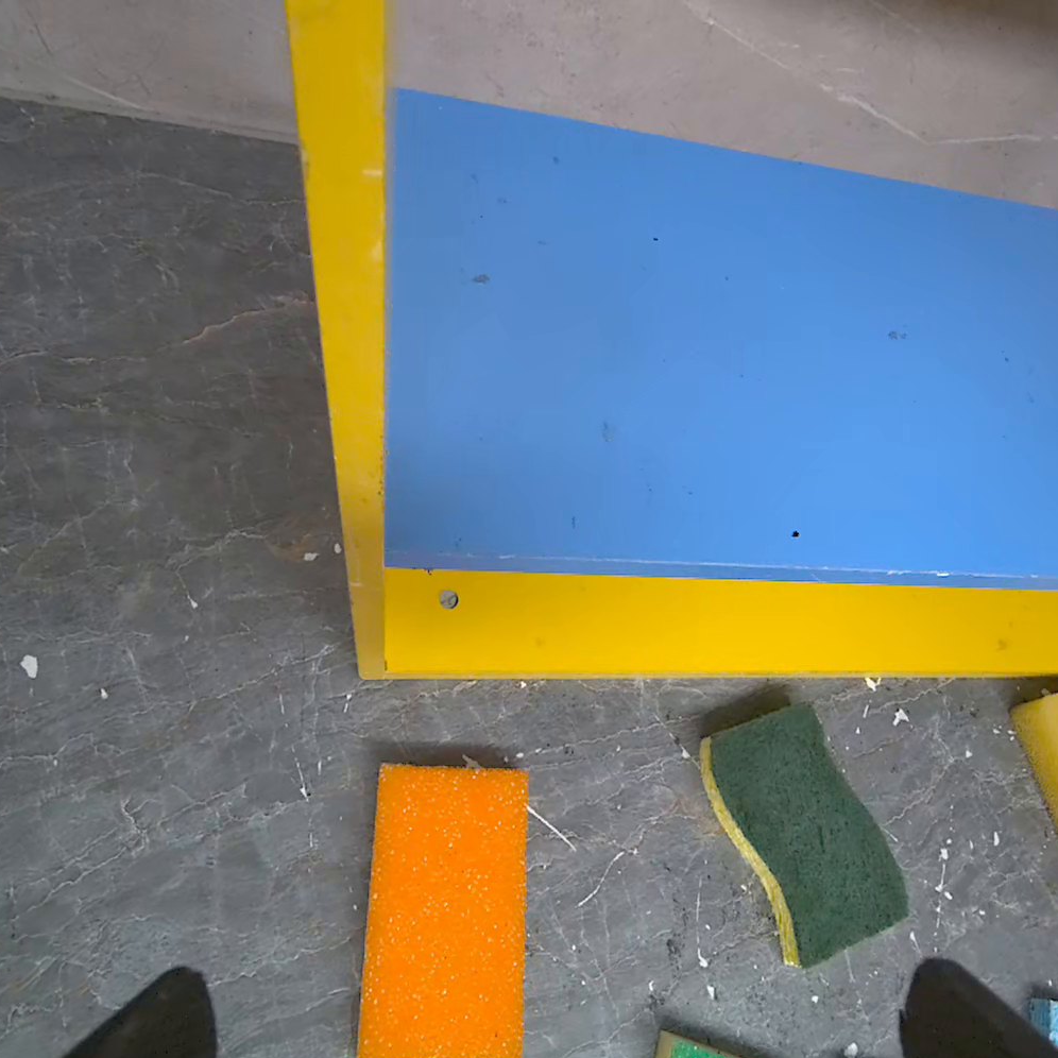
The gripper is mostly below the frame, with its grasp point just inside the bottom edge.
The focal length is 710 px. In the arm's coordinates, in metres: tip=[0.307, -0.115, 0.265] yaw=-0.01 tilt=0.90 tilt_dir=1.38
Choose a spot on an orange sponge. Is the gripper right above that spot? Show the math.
Orange sponge: pixel (446, 922)
Spot straight below the gripper: (440, 968)
Gap right in the image ≈ 0.001 m
Gap up in the image ≈ 0.017 m
Image right, in the arm's axes = (cos(yaw), sin(yaw)) = (cos(-0.01), sin(-0.01)) = (1.000, -0.010)
Image up, in the arm's axes = (-sin(yaw), cos(yaw)) = (0.010, 1.000)
Move = gap right * image right + gap up * image up = 0.001 * (1.000, -0.010) + 0.017 * (0.010, 1.000) = (0.001, 0.017) m
New position = tip + move = (0.307, -0.115) + (0.001, 0.017) = (0.308, -0.098) m
Distance to move = sqrt(0.001^2 + 0.017^2) = 0.017 m
Lined up (within 0.02 m)? 0.017 < 0.02, so yes
